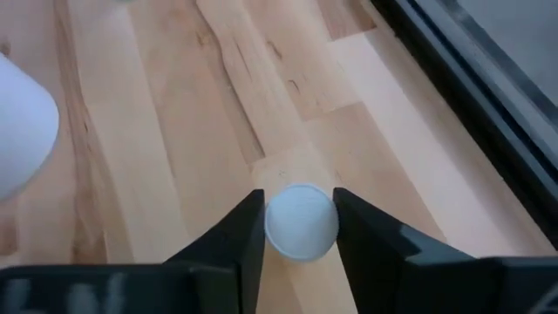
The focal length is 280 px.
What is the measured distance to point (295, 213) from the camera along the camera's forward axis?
99 millimetres

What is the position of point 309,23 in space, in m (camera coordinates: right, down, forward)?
(0.025, -0.104, 0.225)

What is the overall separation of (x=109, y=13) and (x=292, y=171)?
0.655ft

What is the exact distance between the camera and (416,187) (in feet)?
0.557

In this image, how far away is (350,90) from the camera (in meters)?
0.199

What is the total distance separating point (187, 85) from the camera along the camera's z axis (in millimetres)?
201

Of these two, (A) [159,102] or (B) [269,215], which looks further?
(A) [159,102]

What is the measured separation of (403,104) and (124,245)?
0.194m

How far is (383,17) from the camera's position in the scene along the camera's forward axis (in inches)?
8.95

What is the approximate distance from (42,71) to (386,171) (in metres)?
0.249

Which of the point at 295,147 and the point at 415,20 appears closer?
the point at 295,147

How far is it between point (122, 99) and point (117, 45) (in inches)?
2.04

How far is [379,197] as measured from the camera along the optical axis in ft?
0.549

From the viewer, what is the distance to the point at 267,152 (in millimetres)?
179

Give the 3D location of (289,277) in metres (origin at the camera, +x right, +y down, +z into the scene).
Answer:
(0.007, 0.064, 0.150)

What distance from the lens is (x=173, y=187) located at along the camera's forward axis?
0.558ft

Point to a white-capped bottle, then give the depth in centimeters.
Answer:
(300,224), 9.7 centimeters

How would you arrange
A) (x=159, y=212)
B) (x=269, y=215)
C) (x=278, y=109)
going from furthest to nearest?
1. (x=278, y=109)
2. (x=159, y=212)
3. (x=269, y=215)
